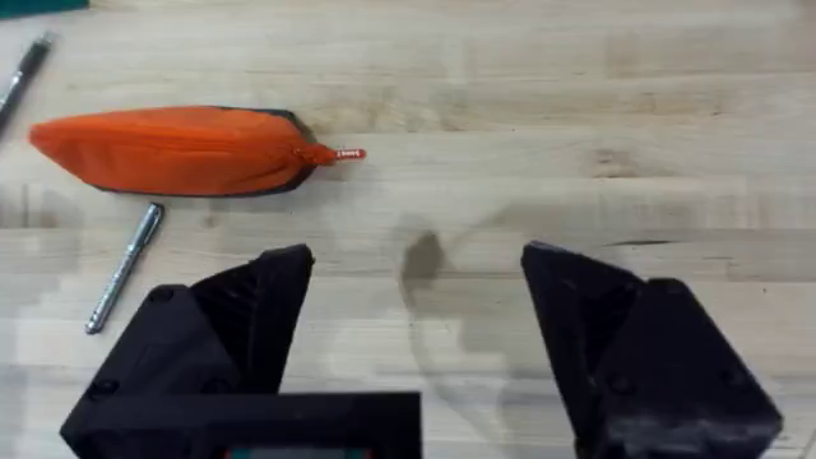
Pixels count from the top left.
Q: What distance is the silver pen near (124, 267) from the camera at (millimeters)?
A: I'd estimate 453 millimeters.
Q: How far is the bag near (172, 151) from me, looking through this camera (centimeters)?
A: Around 36.6 centimeters.
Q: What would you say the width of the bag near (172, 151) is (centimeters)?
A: The bag near (172, 151): about 7.9 centimeters.
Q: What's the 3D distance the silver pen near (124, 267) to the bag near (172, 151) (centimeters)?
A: That's roughly 16.2 centimeters.
